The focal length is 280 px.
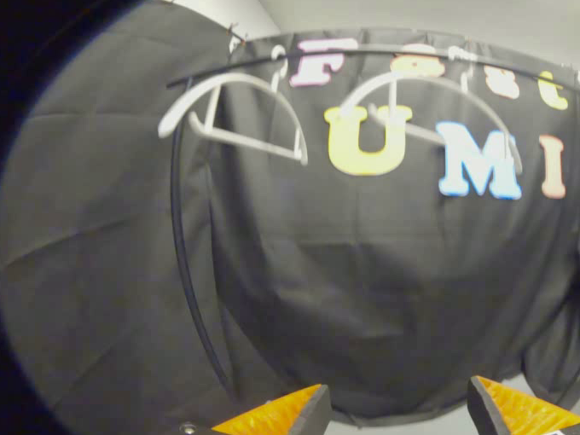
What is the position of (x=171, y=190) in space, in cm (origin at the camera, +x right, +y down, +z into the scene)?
(-21.3, -5.8, 44.9)

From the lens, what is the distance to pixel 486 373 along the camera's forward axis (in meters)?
0.792

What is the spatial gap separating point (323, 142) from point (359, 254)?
0.498m

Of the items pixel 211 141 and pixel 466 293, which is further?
pixel 211 141

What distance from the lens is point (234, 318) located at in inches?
41.37

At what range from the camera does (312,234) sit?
0.952 metres

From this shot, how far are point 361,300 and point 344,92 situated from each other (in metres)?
0.937

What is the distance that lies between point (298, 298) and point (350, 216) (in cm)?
38.0

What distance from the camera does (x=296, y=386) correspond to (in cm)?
98.6

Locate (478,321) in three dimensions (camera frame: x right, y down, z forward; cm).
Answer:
(70.3, 46.0, 78.8)

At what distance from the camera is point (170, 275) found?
844mm

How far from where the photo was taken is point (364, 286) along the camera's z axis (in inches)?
34.97

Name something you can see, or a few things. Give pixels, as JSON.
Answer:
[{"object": "black rail", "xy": [445, 55]}]

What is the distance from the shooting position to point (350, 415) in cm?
82.8

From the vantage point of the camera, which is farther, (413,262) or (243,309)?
(243,309)

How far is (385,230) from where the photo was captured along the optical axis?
0.878 meters

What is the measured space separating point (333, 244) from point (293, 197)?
0.796 feet
